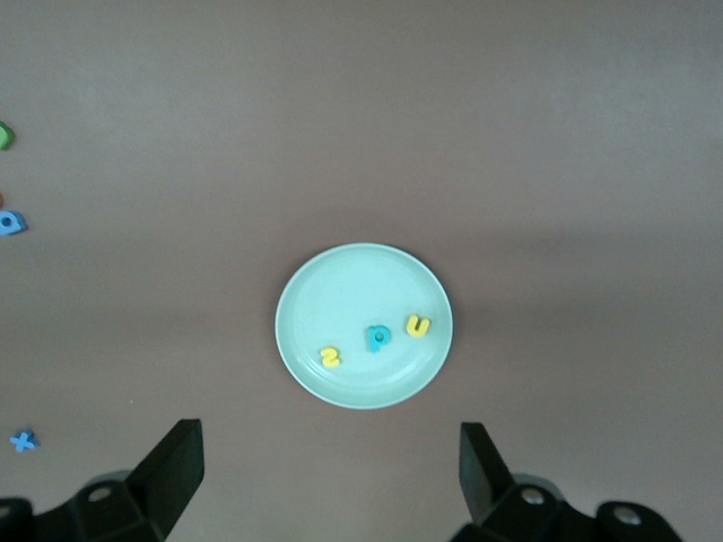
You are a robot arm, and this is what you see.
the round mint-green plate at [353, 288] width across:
8 inches
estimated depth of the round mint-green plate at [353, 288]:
20 inches
